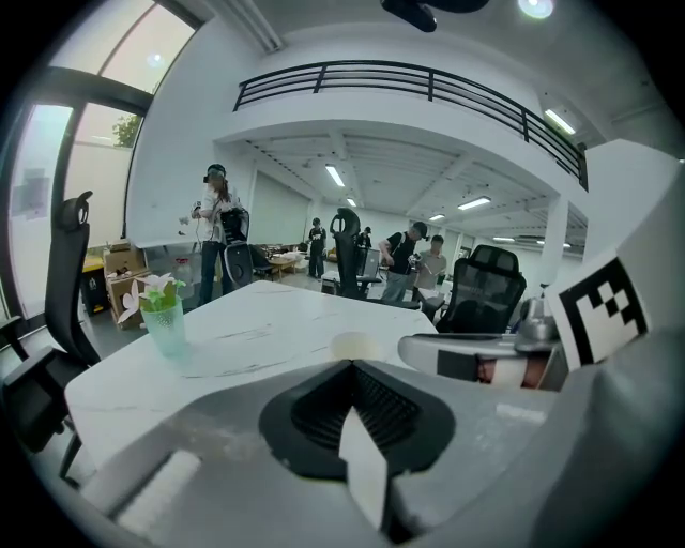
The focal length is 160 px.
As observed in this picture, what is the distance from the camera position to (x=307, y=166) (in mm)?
2738

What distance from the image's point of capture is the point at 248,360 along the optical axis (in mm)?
294

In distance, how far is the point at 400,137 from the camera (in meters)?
1.719

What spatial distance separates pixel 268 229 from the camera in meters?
3.821

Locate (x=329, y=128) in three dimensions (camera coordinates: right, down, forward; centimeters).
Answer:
(-22.0, -191.0, 163.8)

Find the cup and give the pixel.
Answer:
[355,346]

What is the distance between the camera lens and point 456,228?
4.447m

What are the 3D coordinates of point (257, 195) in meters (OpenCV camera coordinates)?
(-2.006, -1.860, 3.158)

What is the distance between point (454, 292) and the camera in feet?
3.332

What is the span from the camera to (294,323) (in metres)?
0.461

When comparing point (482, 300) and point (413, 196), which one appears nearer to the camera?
point (482, 300)

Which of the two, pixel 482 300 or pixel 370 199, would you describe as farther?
pixel 370 199

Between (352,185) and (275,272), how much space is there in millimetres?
3106

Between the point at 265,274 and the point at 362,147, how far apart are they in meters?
3.144

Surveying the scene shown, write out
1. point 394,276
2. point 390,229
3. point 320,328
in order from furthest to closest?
point 390,229 → point 394,276 → point 320,328

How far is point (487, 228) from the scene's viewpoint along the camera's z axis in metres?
3.969

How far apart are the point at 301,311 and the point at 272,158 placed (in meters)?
4.108

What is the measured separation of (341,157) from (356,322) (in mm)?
3071
